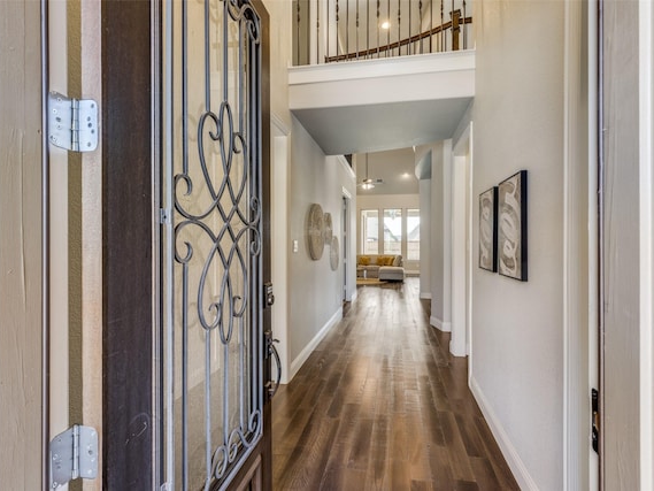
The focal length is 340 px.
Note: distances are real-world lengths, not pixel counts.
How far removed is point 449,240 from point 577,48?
3171mm

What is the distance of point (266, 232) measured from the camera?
139cm

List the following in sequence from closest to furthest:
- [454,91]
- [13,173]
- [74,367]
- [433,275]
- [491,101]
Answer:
[13,173], [74,367], [491,101], [454,91], [433,275]

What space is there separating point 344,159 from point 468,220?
9.48ft

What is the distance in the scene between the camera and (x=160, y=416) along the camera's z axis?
0.83 m

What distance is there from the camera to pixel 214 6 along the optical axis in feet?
3.81

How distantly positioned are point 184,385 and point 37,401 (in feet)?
1.51

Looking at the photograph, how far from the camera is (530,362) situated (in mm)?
1702

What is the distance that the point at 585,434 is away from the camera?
1268 millimetres

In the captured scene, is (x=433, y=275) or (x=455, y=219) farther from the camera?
(x=433, y=275)

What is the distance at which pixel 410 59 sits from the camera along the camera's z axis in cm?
294

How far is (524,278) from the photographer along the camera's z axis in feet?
5.74

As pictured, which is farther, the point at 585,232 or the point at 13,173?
the point at 585,232

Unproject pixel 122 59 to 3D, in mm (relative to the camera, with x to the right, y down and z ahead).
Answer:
(-415, -379, 715)

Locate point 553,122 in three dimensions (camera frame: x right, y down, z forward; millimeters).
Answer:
(980, -531, 1457)

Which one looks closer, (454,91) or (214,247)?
(214,247)

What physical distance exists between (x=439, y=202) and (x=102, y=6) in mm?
4729

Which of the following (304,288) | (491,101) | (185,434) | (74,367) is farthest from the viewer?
(304,288)

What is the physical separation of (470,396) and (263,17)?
2.96m

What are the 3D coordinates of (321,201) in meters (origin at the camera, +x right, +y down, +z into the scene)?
(-0.07, -0.56, 4.43)

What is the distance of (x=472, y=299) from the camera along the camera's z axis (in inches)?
114

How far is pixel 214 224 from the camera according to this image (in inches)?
44.4

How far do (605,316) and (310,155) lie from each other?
3.58m
